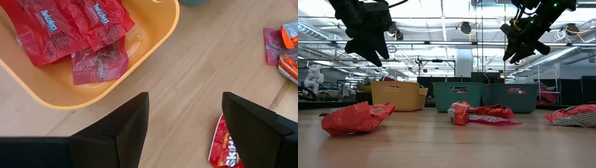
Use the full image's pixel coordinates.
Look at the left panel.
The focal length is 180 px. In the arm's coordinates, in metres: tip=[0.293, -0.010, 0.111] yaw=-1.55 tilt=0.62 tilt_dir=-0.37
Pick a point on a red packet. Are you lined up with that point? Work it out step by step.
Red packet: pixel (226, 145)
Spot straight below the gripper: (152, 106)
Gap right in the picture ~ 0.087 m
Gap up in the picture ~ -0.048 m
Picture right, in the arm's axes = (cos(yaw), sin(yaw)) = (cos(-1.55), sin(-1.55)) = (0.021, -1.000)
Picture up, in the arm's axes = (-sin(yaw), cos(yaw)) = (1.000, 0.021)
Move = gap right * picture right + gap up * picture up = 0.087 * (0.021, -1.000) + (-0.048) * (1.000, 0.021) = (-0.046, -0.088) m
Target = tip + move = (0.293, -0.010) + (-0.046, -0.088) = (0.247, -0.098) m
Length of the move = sqrt((-0.046)**2 + (-0.088)**2) = 0.099 m
Lined up (within 0.02 m)? 0.099 >= 0.02, so no
